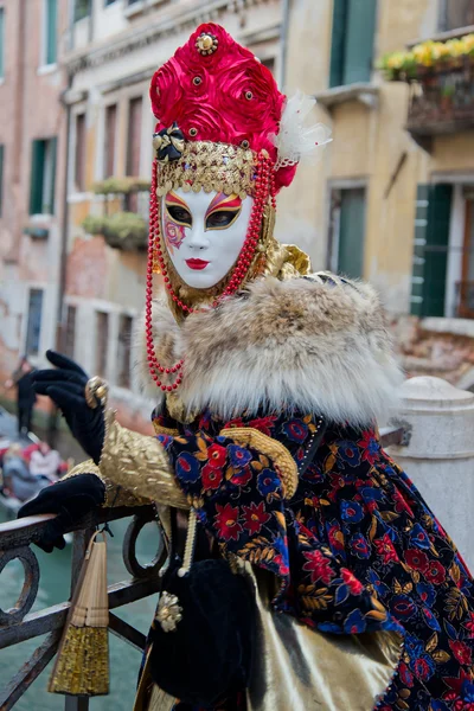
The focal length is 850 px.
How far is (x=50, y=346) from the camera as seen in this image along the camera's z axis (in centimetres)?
1520

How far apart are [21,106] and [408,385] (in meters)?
14.3

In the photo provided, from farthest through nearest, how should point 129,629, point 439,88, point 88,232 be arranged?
point 88,232, point 439,88, point 129,629

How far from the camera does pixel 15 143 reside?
620 inches

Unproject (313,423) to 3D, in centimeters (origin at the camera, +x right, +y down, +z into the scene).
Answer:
(16, 14, 172)

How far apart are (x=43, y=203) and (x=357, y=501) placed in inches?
573

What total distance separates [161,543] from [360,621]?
0.72m

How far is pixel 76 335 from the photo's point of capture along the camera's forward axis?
14.2 m

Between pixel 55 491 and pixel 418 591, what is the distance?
2.65 feet

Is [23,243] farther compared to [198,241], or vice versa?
[23,243]

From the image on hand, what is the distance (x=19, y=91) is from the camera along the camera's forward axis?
51.2 ft

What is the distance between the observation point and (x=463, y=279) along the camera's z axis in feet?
24.5

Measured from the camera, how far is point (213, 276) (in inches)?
75.0

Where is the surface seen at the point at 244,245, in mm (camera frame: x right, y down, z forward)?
(17, -249, 1921)

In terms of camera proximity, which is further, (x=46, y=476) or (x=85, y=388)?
(x=46, y=476)

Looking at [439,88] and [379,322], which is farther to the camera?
[439,88]

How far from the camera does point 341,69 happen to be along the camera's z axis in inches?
340

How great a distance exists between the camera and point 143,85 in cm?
1187

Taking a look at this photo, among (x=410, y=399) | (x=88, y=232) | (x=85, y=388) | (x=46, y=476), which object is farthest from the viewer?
(x=88, y=232)

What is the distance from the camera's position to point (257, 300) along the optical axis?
5.86 ft

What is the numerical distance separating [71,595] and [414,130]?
640cm

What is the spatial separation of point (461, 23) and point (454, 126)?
1.04 meters

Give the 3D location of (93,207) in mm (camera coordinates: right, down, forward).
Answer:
(-2303, -2360, 13539)
